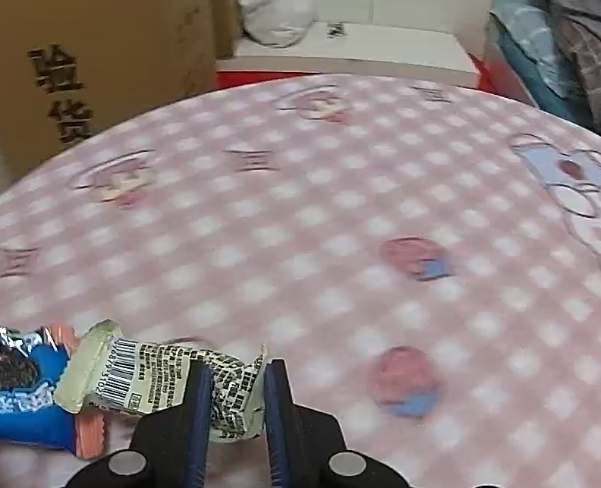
farther from camera: the spot at (562, 427) than the spot at (553, 171)?
no
Give me the direct distance from the spot at (269, 316) to the spot at (71, 161). Reply in plain English.
A string stretched from the spot at (269, 316) to the spot at (71, 161) would measure 17.1 centimetres.
Camera-to-spot at (136, 469) range? Reply in plain English.
The spot at (136, 469) appears at a camera distance of 7.1 centimetres.
does the spot at (71, 161) sit closer to the lens than the spot at (269, 316) does
no
